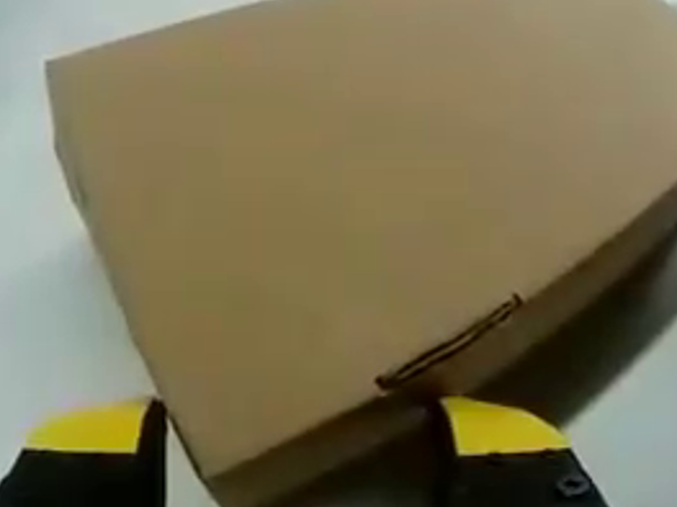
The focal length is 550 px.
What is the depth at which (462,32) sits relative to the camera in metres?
0.19

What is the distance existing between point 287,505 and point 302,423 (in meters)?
0.09

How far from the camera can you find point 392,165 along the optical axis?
144 mm

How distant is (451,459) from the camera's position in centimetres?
9.0

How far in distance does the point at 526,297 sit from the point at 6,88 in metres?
0.33

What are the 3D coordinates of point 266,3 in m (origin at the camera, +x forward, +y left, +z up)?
(0.192, 0.027, 0.095)

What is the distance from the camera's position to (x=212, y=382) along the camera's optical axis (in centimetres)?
10.6

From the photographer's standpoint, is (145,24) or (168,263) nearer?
(168,263)

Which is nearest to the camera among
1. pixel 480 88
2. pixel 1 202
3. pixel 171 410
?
pixel 171 410

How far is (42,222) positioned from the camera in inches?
9.29

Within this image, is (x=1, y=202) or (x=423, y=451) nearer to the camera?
(x=423, y=451)

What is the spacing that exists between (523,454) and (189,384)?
0.215 ft

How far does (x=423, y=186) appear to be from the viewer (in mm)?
140

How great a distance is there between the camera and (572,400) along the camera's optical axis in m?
0.20

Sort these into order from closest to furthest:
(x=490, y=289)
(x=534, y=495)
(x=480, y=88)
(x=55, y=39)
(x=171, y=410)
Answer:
(x=534, y=495)
(x=171, y=410)
(x=490, y=289)
(x=480, y=88)
(x=55, y=39)

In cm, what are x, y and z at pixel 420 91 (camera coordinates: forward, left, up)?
(16.5, -2.6, 5.0)

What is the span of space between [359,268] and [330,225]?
0.01 metres

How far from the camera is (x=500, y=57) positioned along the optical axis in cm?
18.2

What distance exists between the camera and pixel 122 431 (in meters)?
0.10

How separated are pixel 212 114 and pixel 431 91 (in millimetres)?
69

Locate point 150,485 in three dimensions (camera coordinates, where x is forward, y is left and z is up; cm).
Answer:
(8.8, 3.2, -4.3)

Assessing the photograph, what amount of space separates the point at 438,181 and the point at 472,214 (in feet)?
0.04
